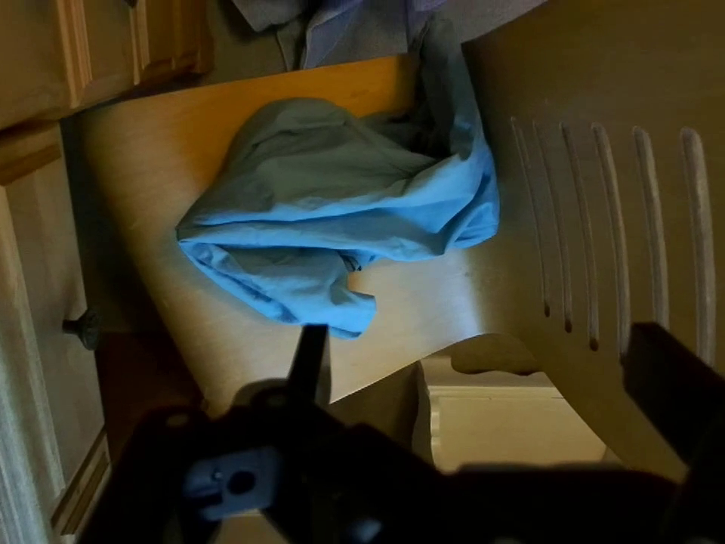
How far off is the surface at (394, 398) from whoever took this picture? -> 124.4cm
Need depth of the surface at (500, 29) from the camera. -> 45.2cm
Which of the surface at (460, 261) and the surface at (516, 83) is at the greater distance from the camera? -> the surface at (460, 261)
Check whether the distance from the camera to the surface at (216, 375) exceeds 120cm. Answer yes or no. -> no
The surface at (261, 273) is less than 100cm from camera, true? Answer yes or no. -> yes
If you stretched a string from the surface at (216, 375) straight to the surface at (460, 261), how long would it be? -> 33.7cm
So how far away from us is the surface at (254, 465) in this picture? -> 11.3cm
